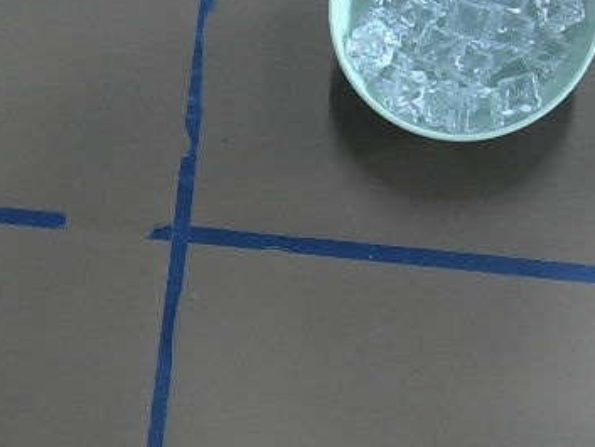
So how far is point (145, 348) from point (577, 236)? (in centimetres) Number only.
25.5

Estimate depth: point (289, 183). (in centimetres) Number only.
45.4

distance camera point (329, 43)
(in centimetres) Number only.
45.4

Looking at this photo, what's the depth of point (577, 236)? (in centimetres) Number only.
41.6

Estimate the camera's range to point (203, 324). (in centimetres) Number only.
45.9

